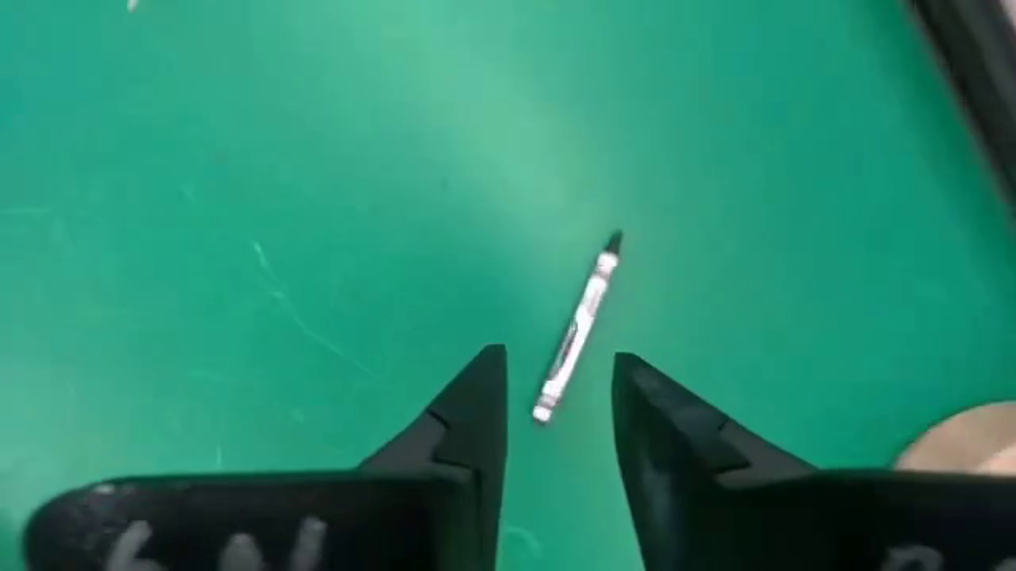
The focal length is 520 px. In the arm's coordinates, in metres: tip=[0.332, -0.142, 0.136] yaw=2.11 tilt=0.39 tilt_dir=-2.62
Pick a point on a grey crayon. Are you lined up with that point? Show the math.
Grey crayon: at (578, 332)
Where the gripper would land: (538, 339)
Gap right in the picture: about 0.016 m
Gap up in the picture: about 0.004 m
Picture right, in the arm's axes = (cos(yaw), sin(yaw)) = (cos(2.11), sin(2.11)) = (-0.513, 0.858)
Picture up, in the arm's axes = (-sin(yaw), cos(yaw)) = (-0.858, -0.513)
Move = gap right * picture right + gap up * picture up = 0.016 * (-0.513, 0.858) + 0.004 * (-0.858, -0.513) = (-0.012, 0.012) m
Goal = tip + move = (0.332, -0.142) + (-0.012, 0.012) = (0.320, -0.130) m
Length of the move = sqrt((-0.012)^2 + 0.012^2) = 0.017 m
Lined up (within 0.02 m)? 0.017 < 0.02, so yes
